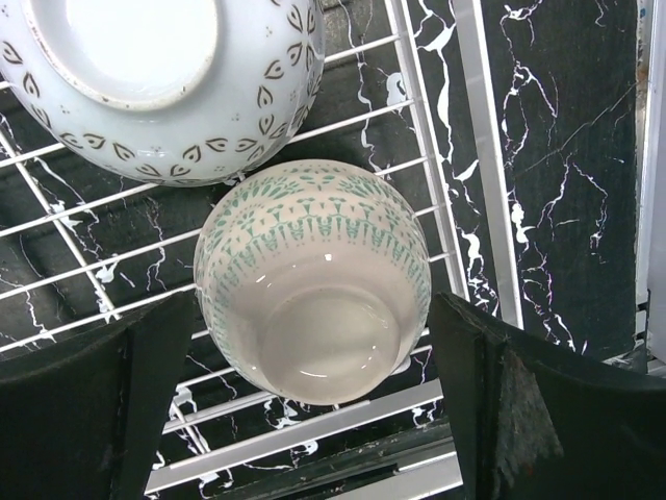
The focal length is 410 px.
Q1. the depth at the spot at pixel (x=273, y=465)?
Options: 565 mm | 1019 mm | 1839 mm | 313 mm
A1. 313 mm

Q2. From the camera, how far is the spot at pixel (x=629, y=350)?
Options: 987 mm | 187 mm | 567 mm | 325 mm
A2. 325 mm

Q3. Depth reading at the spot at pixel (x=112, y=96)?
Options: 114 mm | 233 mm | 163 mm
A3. 114 mm

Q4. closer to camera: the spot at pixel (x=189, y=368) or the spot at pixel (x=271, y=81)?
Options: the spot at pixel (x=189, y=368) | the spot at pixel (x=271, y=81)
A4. the spot at pixel (x=271, y=81)

